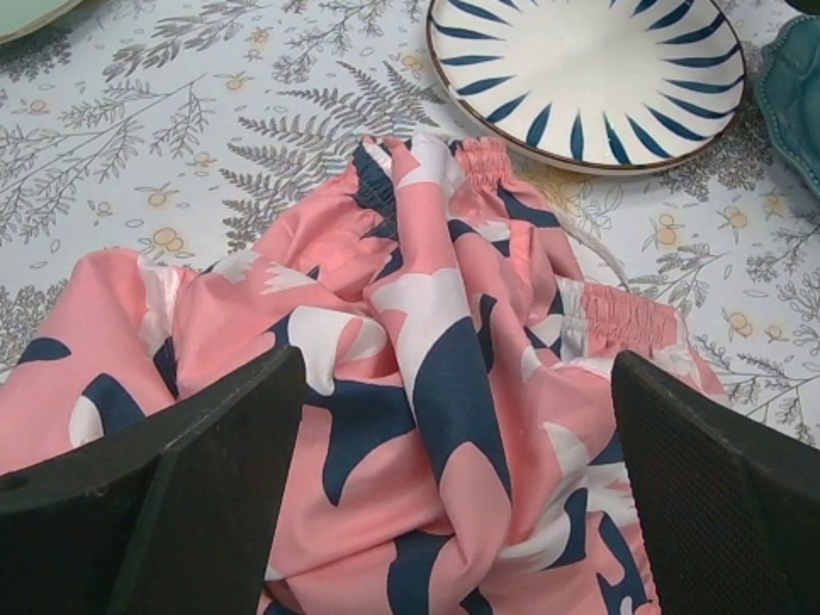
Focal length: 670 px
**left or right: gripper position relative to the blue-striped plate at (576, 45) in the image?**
left

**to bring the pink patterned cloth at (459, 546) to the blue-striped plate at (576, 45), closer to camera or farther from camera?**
farther

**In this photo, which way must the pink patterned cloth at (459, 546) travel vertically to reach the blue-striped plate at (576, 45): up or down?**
up

